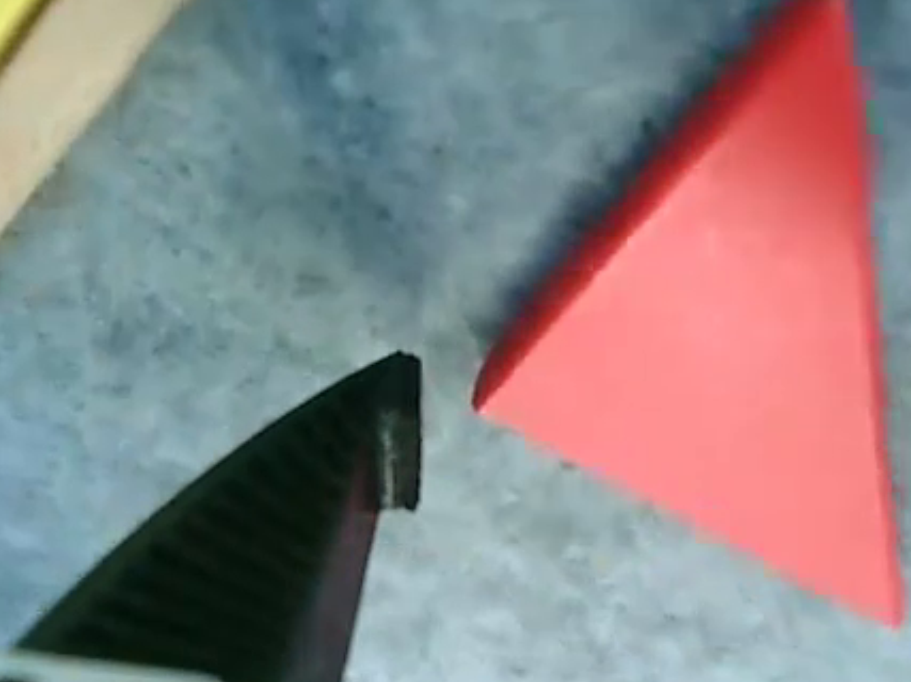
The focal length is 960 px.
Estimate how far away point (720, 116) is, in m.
0.096
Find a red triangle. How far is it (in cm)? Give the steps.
Pixel: (696, 361)
Opposite edges: (523, 316), (874, 289)
Size in pixels = √((874 - 523)² + (316 - 289)²) = 352 px
Real size ≈ 4.1 cm
Distance = focal length × real size / size in pixels = 960 × 4.1 / 352 = 11.2 cm
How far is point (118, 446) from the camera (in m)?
0.154
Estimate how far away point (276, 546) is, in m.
0.090
